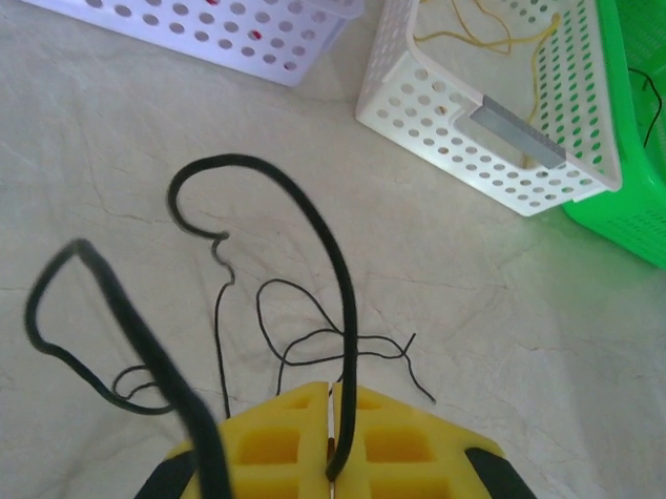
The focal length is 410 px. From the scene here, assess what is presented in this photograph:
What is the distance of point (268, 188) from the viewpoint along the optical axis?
268 mm

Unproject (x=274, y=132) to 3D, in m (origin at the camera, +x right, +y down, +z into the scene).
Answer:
(-0.041, -0.081, 0.286)

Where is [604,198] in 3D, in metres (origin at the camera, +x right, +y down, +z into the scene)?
(0.244, -0.046, 0.370)

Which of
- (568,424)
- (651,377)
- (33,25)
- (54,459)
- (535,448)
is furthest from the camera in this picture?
(651,377)

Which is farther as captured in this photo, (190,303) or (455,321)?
(455,321)

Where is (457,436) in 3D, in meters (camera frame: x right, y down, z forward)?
(0.020, 0.031, 0.067)

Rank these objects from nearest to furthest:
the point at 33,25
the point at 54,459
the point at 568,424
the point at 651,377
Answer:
the point at 54,459 → the point at 33,25 → the point at 568,424 → the point at 651,377

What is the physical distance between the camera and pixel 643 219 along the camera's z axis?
369 mm

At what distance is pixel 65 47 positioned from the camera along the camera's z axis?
23.7 centimetres

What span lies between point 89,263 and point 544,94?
0.450 metres

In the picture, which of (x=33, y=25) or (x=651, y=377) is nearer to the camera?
(x=33, y=25)

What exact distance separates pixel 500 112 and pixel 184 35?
0.686ft

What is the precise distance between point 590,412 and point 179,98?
396 mm

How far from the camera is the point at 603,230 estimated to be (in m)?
0.410

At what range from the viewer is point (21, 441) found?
17.1 cm

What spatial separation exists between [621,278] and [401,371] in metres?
0.306

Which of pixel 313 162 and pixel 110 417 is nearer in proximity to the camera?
pixel 110 417

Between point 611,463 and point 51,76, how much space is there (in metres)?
0.479

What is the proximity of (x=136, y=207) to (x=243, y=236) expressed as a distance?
61 millimetres

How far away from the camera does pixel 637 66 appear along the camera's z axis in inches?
22.98

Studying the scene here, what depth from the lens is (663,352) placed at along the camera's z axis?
0.419 metres

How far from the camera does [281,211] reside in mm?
267

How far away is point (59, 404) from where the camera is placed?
181 millimetres
